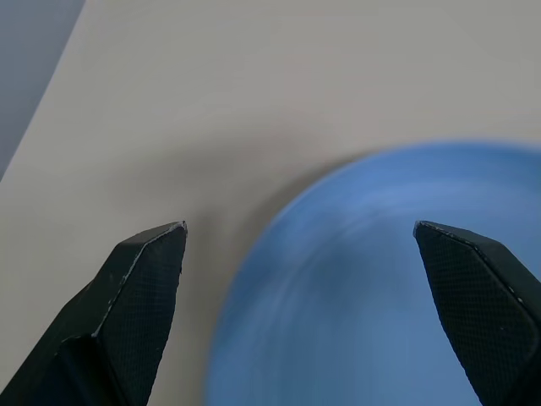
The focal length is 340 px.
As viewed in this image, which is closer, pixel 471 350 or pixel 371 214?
pixel 471 350

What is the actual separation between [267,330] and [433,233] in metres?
0.078

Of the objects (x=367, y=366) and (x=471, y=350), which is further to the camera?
(x=367, y=366)

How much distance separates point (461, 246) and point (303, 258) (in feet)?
0.256

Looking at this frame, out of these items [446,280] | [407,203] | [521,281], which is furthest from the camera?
[407,203]

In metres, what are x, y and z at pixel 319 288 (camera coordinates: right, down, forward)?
(0.021, 0.036, 0.143)

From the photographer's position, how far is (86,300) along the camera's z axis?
2.43 inches

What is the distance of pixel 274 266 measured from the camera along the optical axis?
5.71 inches

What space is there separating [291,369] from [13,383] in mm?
98

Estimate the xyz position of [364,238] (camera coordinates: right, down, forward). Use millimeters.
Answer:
(42, 16, 150)

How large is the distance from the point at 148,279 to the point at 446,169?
0.461 ft

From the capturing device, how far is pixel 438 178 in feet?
0.510

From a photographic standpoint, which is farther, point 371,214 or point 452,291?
point 371,214

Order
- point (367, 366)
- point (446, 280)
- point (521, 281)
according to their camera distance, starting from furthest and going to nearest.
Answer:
point (367, 366) → point (446, 280) → point (521, 281)

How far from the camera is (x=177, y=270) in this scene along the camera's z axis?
9.6 centimetres

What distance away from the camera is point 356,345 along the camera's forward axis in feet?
0.425

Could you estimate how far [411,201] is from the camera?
15.5cm

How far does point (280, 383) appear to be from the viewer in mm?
128

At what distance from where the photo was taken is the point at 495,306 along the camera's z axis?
6.6cm

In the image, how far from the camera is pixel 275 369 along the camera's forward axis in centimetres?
13.1

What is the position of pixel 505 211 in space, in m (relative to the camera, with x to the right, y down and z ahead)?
(0.104, 0.003, 0.146)

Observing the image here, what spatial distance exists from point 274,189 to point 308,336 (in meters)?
0.074
